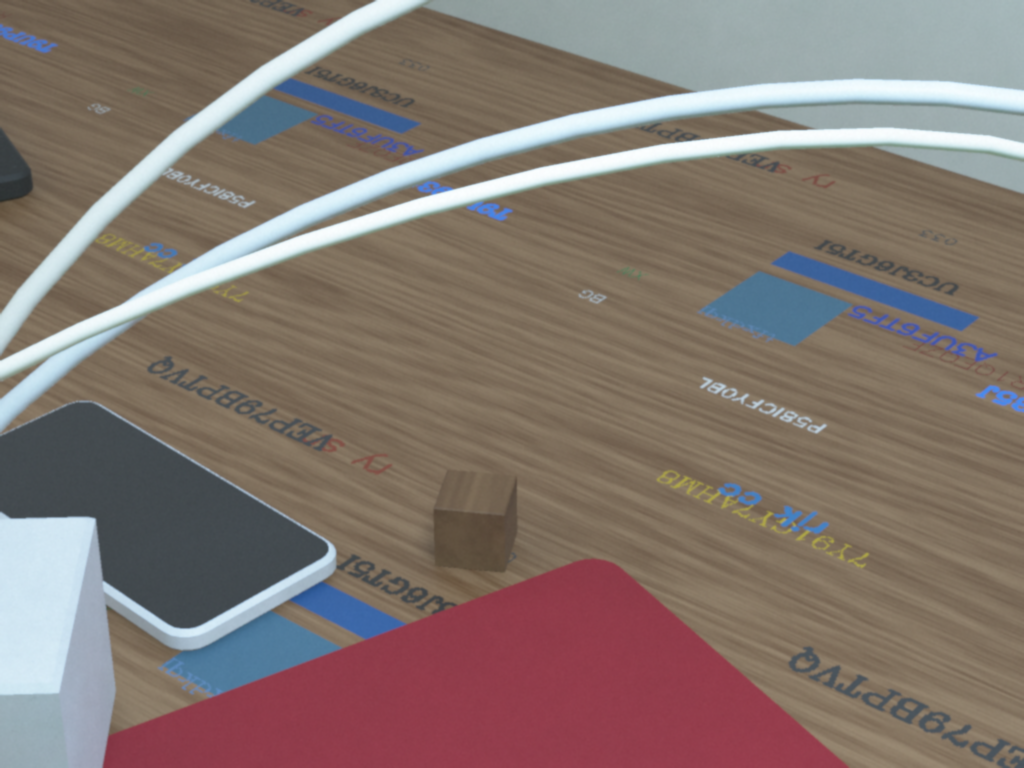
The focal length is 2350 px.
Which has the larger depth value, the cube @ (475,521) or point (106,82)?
Point (106,82)

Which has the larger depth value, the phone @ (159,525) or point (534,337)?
Point (534,337)

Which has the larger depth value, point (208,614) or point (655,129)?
Point (655,129)

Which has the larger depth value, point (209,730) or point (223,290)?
Point (223,290)

